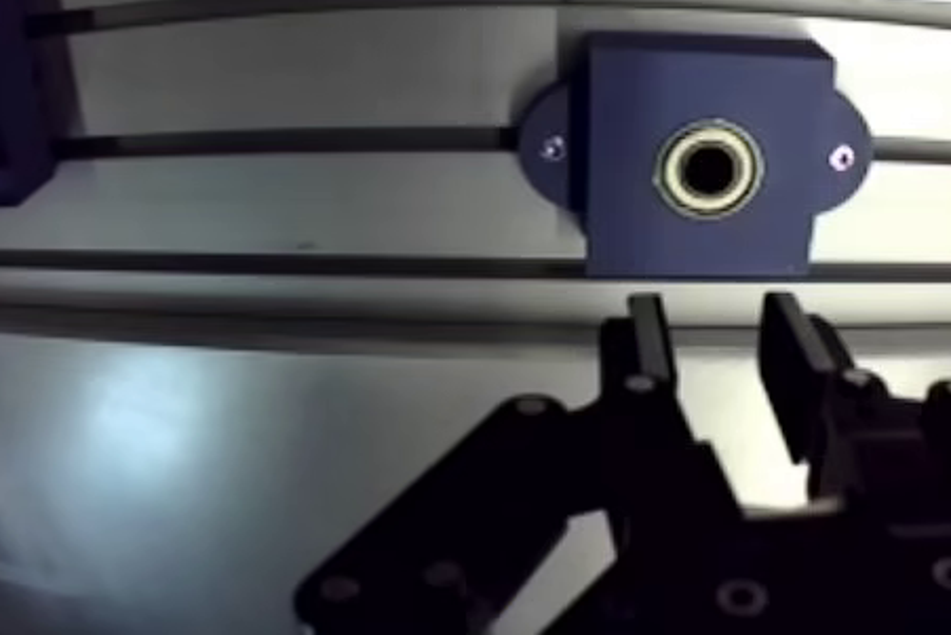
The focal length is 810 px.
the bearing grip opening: 3.2 centimeters
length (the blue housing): 12.0 centimeters
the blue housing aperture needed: 7.8 centimeters
